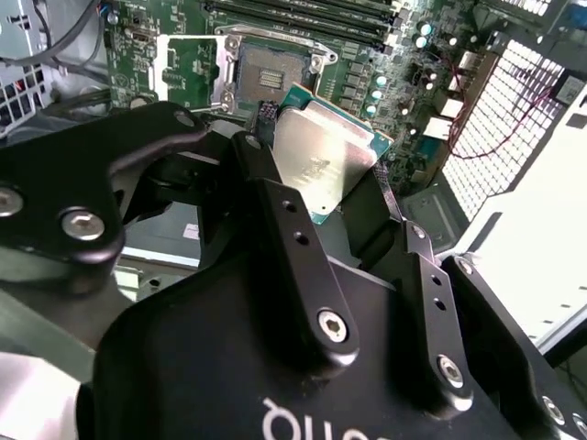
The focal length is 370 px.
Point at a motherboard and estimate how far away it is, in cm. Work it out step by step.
Position in the image: (378, 59)
Edges: (112, 94), (460, 94)
Size in the image = 460 - 112 = 348 px
Actual size: about 30.6 cm
Depth = focal length * actual size / size in the image = 370 * 30.6 / 348 = 32.5 cm
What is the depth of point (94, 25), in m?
0.307
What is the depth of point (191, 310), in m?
0.064
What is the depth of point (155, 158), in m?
0.093
